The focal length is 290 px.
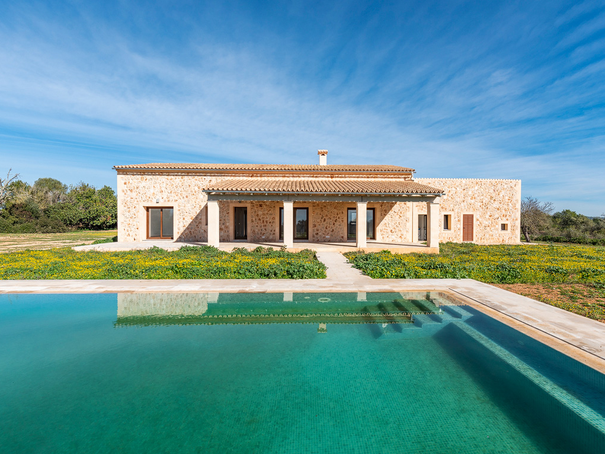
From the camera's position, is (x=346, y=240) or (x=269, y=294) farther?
(x=346, y=240)

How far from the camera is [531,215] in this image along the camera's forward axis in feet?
70.3

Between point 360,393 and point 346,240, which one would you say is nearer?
point 360,393

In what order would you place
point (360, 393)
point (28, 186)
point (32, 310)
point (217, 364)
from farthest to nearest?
point (28, 186) > point (32, 310) > point (217, 364) > point (360, 393)

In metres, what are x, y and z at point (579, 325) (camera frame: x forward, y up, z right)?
(4.27, -1.49, 4.20)

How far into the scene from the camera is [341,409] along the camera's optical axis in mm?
2799

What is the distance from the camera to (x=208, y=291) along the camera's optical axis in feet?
21.1

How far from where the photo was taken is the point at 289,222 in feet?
43.4

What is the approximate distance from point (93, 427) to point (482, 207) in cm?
2062

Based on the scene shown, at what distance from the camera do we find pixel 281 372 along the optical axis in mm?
3437

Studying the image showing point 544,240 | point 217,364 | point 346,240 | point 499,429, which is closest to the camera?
point 499,429

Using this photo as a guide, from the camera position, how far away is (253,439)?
7.94ft

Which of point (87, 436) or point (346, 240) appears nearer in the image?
point (87, 436)

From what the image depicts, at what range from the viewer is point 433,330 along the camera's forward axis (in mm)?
4470

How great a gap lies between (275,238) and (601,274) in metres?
13.1

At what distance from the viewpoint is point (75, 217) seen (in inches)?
1087

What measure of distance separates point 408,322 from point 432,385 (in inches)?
65.6

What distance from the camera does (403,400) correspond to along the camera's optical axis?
9.49 feet

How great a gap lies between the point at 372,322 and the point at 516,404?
90.0 inches

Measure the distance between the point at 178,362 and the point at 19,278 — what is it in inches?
277

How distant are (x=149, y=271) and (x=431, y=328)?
23.6 ft

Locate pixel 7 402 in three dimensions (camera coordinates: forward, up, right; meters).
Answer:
(2.97, -1.70, -2.85)

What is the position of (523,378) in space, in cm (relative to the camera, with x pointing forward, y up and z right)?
(312, -165, 242)
